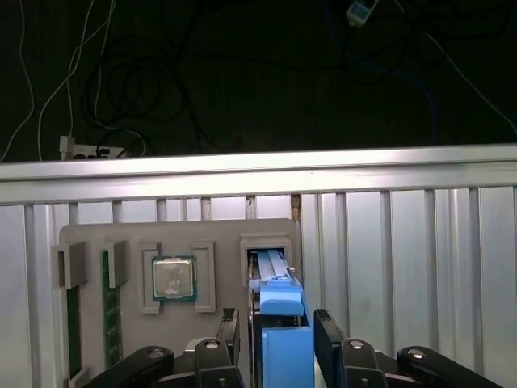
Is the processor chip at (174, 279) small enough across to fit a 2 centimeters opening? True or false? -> False
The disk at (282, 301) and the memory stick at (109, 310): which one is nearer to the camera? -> The disk
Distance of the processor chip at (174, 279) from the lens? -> 26.3 centimeters
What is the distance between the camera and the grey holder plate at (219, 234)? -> 27.4 centimeters
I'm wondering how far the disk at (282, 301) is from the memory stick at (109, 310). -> 18.7 centimeters
